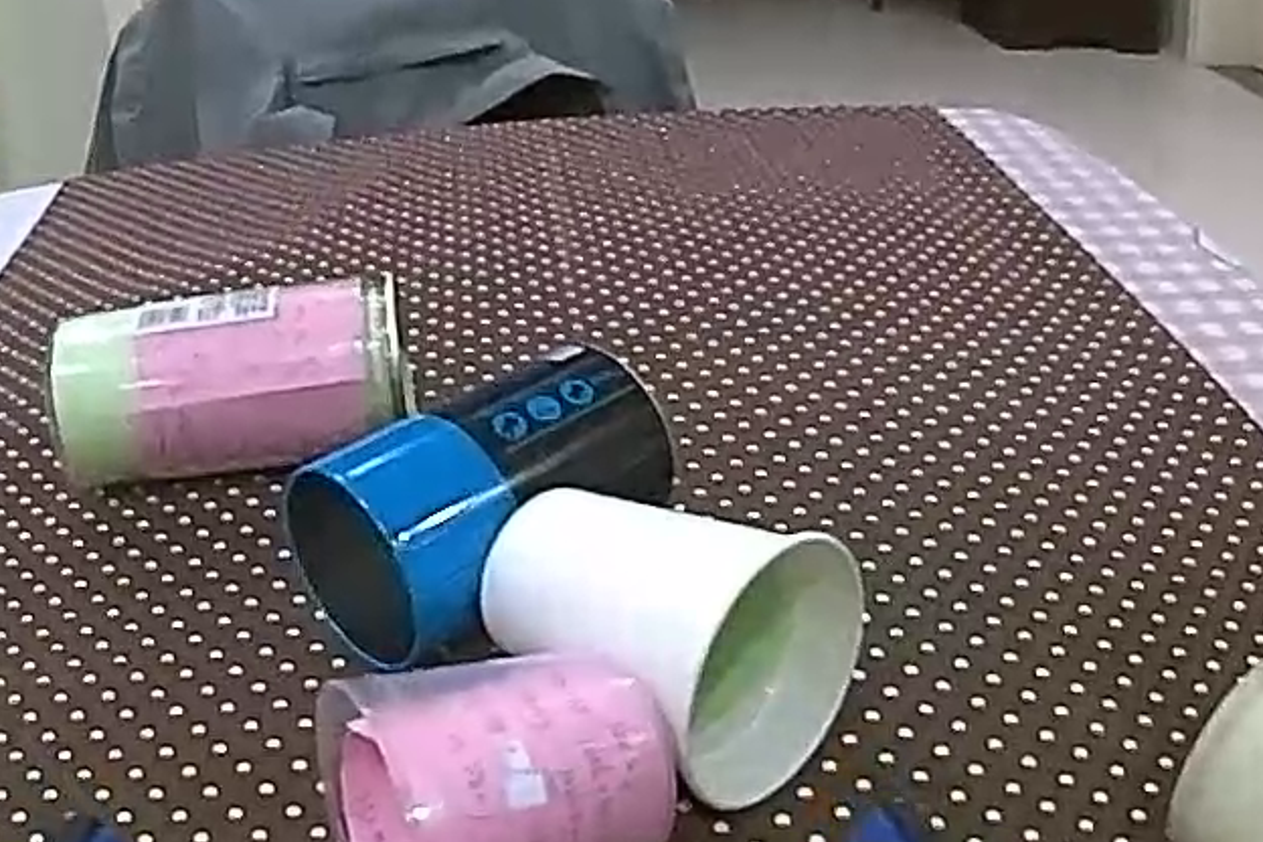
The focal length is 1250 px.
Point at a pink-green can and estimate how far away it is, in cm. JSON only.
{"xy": [223, 383], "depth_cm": 43.5}
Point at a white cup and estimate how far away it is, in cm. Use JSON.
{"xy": [679, 636], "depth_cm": 28.9}
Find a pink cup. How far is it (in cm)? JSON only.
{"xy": [507, 808], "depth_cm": 26.0}
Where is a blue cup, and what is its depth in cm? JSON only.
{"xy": [456, 504], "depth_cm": 34.5}
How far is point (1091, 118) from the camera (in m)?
2.896
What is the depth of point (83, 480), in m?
0.454
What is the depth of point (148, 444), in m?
0.442
